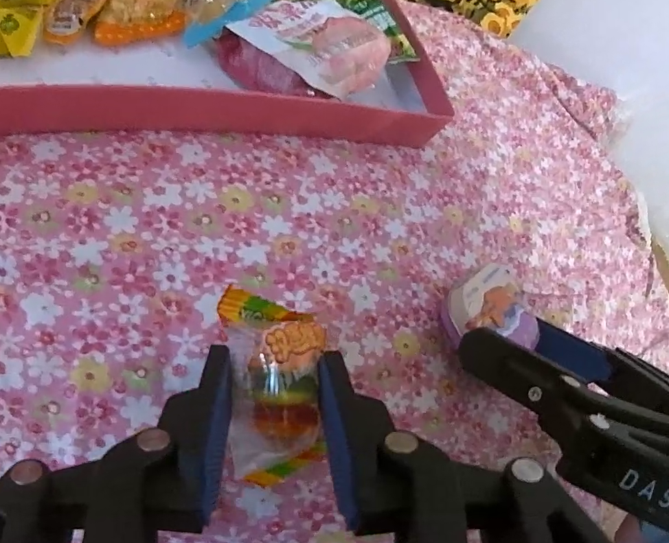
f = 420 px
[INFO] sensor-to-surface at (314, 397) distance: 11cm
[INFO] spatial distance the surface at (45, 375) to the surface at (197, 441): 6cm
[INFO] range to the surface at (197, 441): 8cm
